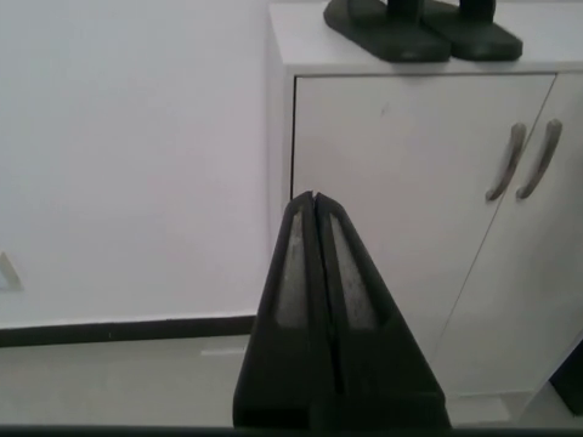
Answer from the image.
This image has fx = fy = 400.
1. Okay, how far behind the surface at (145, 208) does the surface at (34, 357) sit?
Roughly 14.5 cm farther from the camera.
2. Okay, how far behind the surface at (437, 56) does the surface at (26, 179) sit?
Roughly 28.7 cm farther from the camera.
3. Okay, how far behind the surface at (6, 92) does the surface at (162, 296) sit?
Roughly 25.4 cm farther from the camera.
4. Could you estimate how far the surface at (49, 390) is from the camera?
Estimated at 75.4 cm.
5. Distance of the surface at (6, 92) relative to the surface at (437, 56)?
Roughly 54.0 cm.
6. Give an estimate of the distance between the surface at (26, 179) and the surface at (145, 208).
About 17.9 cm.
